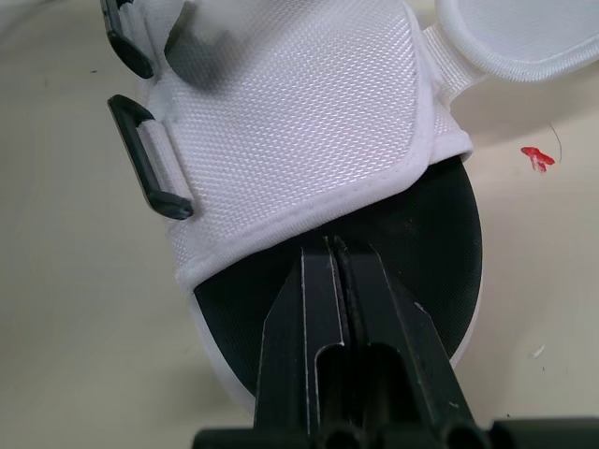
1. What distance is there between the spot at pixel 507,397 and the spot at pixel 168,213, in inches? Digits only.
3.7
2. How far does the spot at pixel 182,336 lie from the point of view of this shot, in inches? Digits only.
4.0
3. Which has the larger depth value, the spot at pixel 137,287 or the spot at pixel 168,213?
spot at pixel 137,287
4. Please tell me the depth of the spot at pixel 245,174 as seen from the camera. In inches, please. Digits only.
3.7
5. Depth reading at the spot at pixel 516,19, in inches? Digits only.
3.9
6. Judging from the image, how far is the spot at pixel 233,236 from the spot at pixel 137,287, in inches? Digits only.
1.6
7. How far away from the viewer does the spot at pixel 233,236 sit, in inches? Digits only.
3.6
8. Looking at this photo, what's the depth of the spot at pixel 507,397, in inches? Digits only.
3.5
